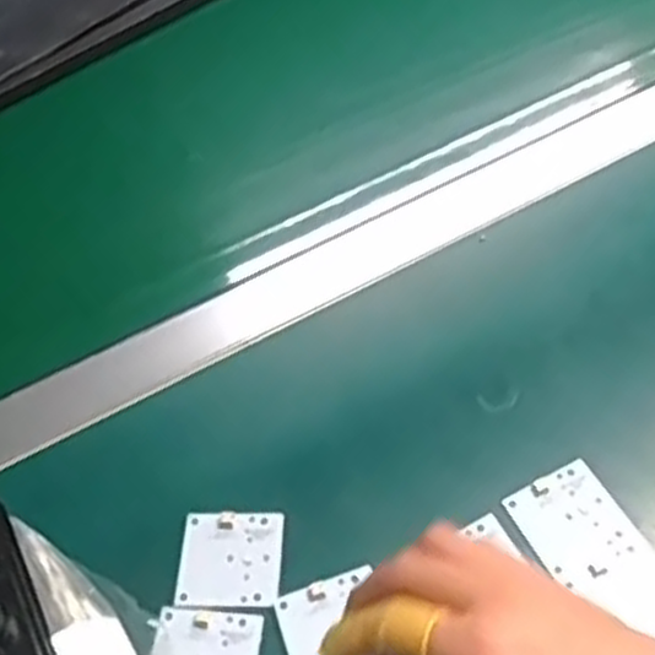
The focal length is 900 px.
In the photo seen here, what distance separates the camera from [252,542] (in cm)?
44.9

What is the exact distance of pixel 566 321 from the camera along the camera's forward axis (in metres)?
0.497

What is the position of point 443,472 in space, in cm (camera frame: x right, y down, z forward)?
(5.8, 7.1, 46.7)

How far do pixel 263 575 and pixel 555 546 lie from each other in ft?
0.446

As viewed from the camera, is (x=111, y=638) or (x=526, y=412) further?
(x=526, y=412)

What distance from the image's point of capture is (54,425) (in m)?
0.535

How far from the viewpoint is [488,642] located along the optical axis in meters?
0.327

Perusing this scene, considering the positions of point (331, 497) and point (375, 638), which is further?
point (331, 497)

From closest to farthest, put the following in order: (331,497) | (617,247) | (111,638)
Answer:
(111,638)
(331,497)
(617,247)

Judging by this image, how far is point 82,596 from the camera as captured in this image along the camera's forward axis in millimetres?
364

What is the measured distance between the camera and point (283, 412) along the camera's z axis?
1.594 feet

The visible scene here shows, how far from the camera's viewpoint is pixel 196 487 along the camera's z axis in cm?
47.2

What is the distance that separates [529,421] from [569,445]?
0.90 inches

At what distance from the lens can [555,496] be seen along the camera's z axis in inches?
17.69

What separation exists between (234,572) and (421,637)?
12.5 cm

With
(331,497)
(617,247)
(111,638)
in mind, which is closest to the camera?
(111,638)

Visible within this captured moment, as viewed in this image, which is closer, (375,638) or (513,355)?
(375,638)

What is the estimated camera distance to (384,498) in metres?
0.462

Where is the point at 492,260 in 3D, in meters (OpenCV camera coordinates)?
(0.096, -0.039, 0.525)

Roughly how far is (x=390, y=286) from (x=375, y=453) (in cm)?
10.1

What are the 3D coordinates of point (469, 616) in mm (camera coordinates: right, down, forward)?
(50, 101, 337)

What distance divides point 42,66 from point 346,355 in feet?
1.141

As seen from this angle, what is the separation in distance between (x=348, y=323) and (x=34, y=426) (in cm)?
18.8
